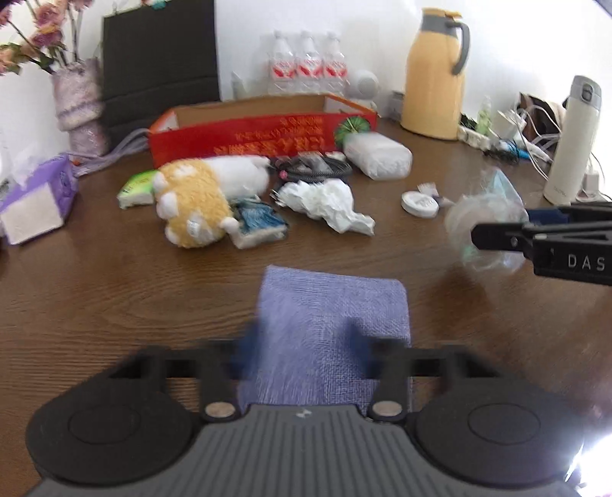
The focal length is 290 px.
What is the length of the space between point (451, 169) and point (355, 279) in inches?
13.05

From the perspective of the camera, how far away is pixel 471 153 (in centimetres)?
48.9

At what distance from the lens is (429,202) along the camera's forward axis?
285mm

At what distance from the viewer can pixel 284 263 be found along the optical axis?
0.219 m

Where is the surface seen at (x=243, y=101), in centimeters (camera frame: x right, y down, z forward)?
(-12.3, -30.7, 50.1)

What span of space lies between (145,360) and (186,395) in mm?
71

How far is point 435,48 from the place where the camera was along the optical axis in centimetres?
43.5

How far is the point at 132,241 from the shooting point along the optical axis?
0.796 feet

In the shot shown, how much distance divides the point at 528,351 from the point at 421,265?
0.367 feet

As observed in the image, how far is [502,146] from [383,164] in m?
0.428

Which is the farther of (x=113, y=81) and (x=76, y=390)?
(x=113, y=81)

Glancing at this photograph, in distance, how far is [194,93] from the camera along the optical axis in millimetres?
472

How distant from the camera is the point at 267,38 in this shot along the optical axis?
0.520 m

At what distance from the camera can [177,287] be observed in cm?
19.7

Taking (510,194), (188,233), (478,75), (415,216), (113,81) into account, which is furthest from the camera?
(478,75)

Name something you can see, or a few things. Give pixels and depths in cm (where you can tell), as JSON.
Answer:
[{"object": "yellow-white plush toy", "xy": [195, 199], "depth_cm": 20.3}, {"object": "shimmery clear plastic bag", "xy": [468, 212]}, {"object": "red cardboard box", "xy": [245, 134], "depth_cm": 34.5}, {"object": "purple cloth", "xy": [329, 325]}]

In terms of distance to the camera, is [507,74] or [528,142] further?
[507,74]

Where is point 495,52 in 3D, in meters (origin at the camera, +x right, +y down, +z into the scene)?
(0.647, -0.690, 0.616)
